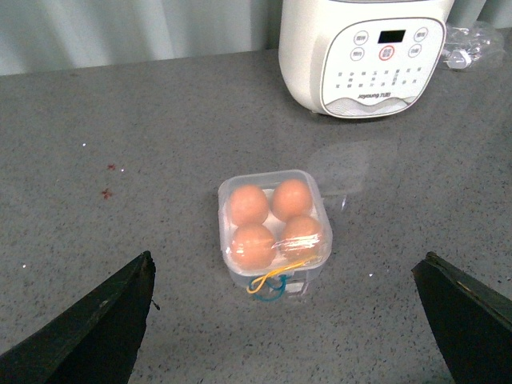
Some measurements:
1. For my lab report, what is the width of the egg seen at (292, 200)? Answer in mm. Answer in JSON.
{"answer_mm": 38}
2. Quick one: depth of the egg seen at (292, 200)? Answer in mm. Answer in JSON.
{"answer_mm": 305}
